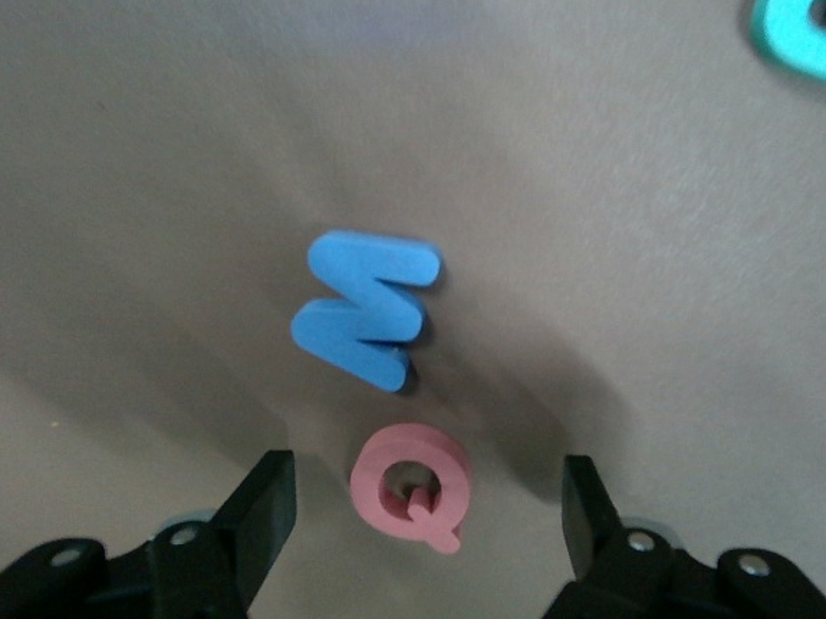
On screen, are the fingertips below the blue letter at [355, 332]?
Yes
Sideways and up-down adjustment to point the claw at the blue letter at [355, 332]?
Left 0.6 inches / up 2.0 inches
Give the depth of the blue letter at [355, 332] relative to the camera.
~5.4 inches
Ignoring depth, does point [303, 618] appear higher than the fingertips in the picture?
No
